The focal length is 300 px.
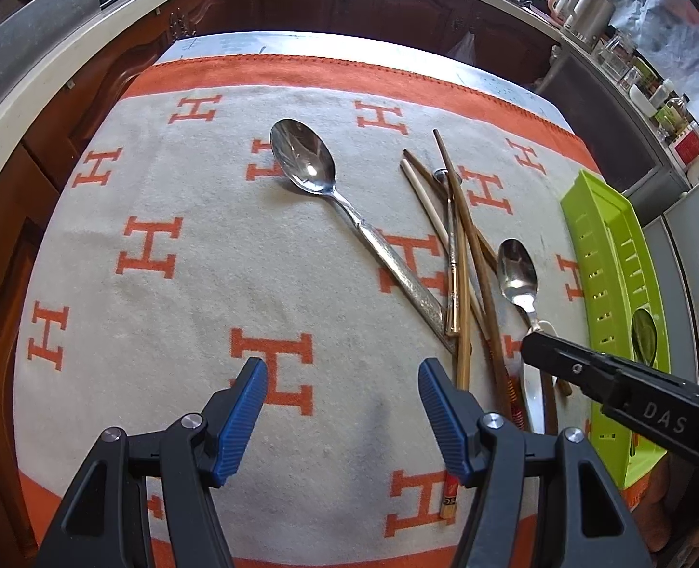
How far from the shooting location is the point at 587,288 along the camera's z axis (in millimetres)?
210

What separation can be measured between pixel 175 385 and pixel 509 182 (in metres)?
0.313

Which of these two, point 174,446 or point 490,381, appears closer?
point 174,446

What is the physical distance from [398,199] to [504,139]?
18.5cm

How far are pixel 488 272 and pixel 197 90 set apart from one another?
0.317 m

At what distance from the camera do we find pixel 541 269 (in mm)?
213

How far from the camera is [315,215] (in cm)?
19.1

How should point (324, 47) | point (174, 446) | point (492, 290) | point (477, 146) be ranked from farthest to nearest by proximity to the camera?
point (324, 47) > point (477, 146) > point (492, 290) > point (174, 446)

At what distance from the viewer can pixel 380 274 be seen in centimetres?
18.4

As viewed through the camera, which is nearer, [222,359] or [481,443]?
[481,443]

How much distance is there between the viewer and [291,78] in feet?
0.815

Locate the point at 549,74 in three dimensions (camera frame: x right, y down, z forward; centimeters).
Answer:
(73.3, -75.6, 68.8)

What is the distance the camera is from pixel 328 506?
12.8cm

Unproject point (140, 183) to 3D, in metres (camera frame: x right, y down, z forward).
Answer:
(-0.160, -0.077, 0.177)

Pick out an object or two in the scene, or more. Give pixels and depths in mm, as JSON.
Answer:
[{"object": "grey-and-orange H-patterned cloth", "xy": [198, 287], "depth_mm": 160}]

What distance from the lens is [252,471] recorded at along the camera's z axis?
0.129 m

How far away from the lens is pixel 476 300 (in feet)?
0.609

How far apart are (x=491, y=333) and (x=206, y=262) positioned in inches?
7.27
